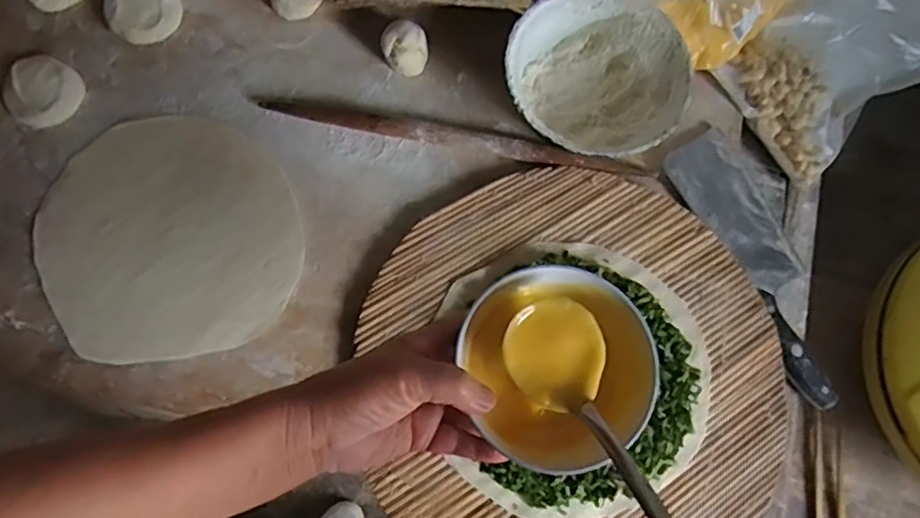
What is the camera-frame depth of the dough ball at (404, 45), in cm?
64.4
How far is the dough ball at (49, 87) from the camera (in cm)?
62.0
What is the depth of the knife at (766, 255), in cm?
63.9
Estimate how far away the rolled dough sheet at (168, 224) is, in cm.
60.4
